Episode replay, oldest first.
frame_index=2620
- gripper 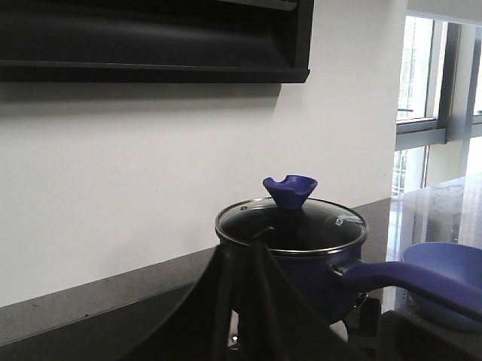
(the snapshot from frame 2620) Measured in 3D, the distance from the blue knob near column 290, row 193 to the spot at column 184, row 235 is 31.2 cm.
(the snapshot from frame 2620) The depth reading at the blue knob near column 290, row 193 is 38.3 cm.
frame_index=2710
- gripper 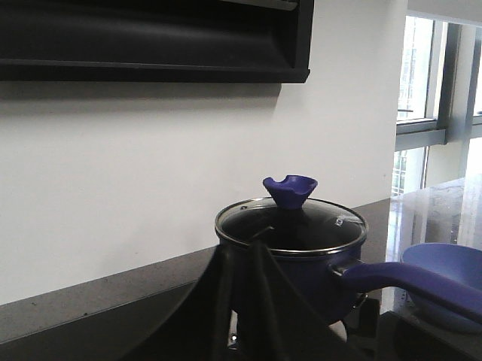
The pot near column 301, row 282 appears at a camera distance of 34.4 cm.
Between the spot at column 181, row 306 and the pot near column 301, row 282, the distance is 28.8 cm.
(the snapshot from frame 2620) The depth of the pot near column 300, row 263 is 33.8 cm.
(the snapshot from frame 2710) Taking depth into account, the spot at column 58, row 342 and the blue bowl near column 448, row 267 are 55.0 cm apart.
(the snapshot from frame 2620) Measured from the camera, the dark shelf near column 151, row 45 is 50.9 cm away.
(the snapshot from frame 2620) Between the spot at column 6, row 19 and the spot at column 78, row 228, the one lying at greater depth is the spot at column 78, row 228.
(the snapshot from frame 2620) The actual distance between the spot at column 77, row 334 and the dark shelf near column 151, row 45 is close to 38.3 cm.
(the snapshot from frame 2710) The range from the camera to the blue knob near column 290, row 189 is 38.7 cm.
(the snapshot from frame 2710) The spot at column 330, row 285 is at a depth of 34.7 cm.
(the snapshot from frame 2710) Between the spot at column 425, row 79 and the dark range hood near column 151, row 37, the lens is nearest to the dark range hood near column 151, row 37.
